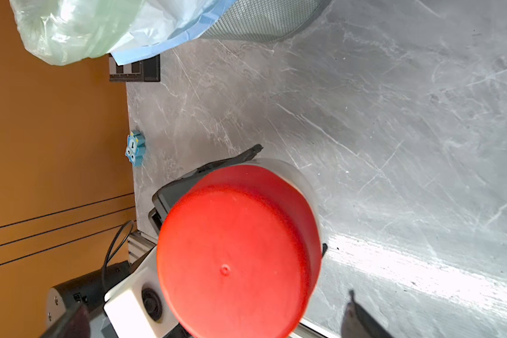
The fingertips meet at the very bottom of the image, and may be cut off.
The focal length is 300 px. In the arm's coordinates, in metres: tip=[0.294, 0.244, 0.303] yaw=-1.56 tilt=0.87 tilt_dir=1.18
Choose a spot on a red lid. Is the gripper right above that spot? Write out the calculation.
Red lid: at (238, 256)
Spot straight below the gripper: (262, 290)
Gap right in the picture: about -0.010 m
Gap up in the picture: about 0.009 m
Picture right, in the arm's axes = (cos(yaw), sin(yaw)) = (cos(-1.56), sin(-1.56)) = (0.011, -1.000)
Picture up, in the arm's axes = (-sin(yaw), cos(yaw)) = (1.000, 0.011)
Move = gap right * picture right + gap up * picture up = -0.010 * (0.011, -1.000) + 0.009 * (1.000, 0.011) = (0.009, 0.010) m
New position = tip + move = (0.294, 0.244) + (0.009, 0.010) = (0.303, 0.254) m
Length of the move = sqrt(0.009^2 + 0.010^2) = 0.013 m
Lined up (within 0.02 m)? 0.013 < 0.02, so yes
